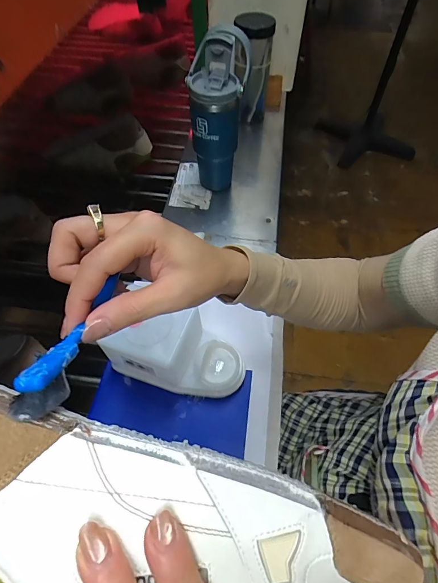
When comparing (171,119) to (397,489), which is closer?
(397,489)

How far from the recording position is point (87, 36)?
135.0 centimetres

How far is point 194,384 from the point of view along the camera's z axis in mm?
468

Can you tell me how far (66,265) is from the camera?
0.688 feet

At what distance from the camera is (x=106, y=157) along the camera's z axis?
0.802m

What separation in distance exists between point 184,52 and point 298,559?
123.7 centimetres

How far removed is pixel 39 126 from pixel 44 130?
1.5cm

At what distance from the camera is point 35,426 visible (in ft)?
0.495

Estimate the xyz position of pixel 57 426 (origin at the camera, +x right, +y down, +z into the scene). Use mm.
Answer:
(-73, 61, 154)

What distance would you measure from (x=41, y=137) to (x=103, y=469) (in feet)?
3.663

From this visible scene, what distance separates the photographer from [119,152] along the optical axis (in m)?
0.796

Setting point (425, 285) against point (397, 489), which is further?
point (425, 285)

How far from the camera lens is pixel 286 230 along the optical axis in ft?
5.897

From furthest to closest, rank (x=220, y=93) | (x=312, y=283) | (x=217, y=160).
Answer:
(x=217, y=160), (x=220, y=93), (x=312, y=283)

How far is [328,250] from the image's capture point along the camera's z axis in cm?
154.9

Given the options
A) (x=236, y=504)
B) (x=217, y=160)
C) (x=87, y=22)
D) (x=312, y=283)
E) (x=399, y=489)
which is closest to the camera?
(x=236, y=504)

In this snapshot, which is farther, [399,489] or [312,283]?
[312,283]

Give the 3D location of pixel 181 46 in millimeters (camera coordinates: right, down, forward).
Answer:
(-114, -746, 1009)

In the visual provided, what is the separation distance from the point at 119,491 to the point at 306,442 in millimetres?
411

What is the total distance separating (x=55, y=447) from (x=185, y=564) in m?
0.072

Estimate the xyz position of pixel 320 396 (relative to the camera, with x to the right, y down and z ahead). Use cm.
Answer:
(16.0, 16.5, 53.3)

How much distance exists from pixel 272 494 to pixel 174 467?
4.5 cm

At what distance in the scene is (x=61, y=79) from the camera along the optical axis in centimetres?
116.2
